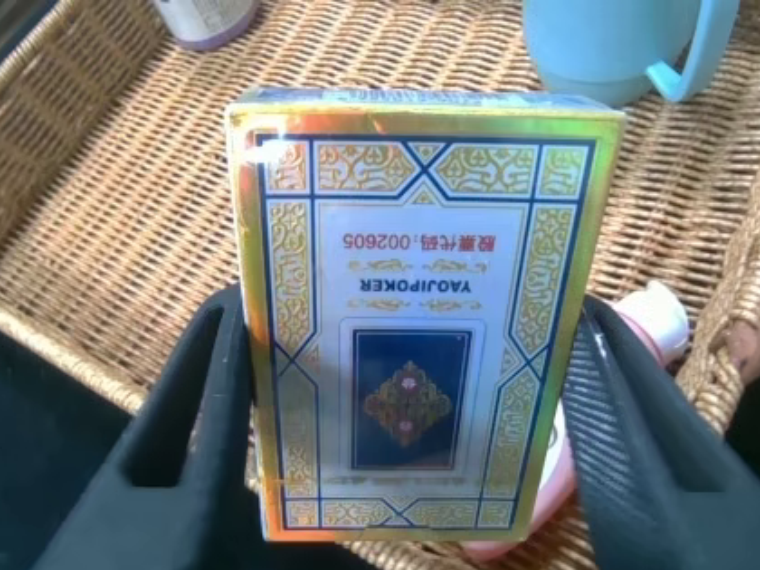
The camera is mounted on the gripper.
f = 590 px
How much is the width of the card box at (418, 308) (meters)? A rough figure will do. 0.07
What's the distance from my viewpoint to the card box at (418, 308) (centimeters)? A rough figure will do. 11
